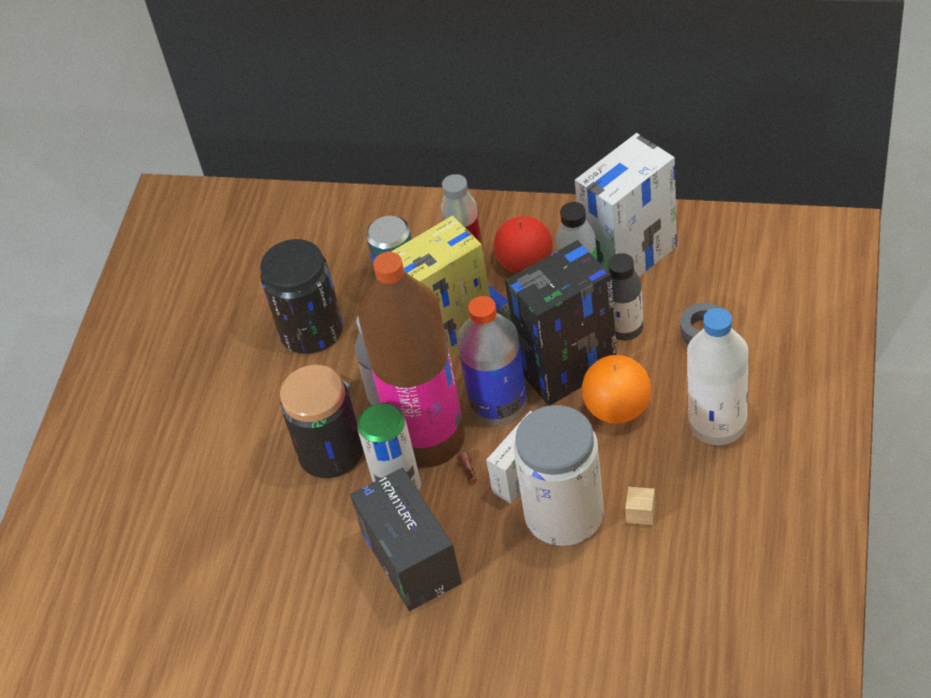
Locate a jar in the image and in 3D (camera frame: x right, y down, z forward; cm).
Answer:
(301, 296), at (-19.4, -6.2, 200.5)

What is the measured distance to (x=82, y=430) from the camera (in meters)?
2.062

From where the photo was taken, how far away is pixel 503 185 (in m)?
2.497

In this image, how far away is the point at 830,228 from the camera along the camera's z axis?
2123 mm

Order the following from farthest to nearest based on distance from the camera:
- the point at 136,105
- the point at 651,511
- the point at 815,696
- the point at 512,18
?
the point at 136,105 → the point at 512,18 → the point at 651,511 → the point at 815,696

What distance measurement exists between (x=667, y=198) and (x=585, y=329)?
22.4cm

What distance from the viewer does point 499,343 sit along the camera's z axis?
1.891 m

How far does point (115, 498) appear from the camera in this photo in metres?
1.992

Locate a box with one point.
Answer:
[562, 319]

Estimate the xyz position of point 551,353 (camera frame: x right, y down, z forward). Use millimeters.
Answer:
(98, 6, 1933)

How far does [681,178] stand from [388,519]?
826mm

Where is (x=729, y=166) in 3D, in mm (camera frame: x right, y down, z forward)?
(371, -256, 2384)

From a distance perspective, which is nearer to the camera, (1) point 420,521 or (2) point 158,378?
(1) point 420,521

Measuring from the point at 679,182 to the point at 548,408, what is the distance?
720mm

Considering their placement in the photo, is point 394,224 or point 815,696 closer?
point 815,696

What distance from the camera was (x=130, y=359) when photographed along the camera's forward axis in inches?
83.59

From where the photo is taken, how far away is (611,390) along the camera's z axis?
192.3cm

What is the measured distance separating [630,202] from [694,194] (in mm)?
467

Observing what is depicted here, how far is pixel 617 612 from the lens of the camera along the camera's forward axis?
1821 millimetres
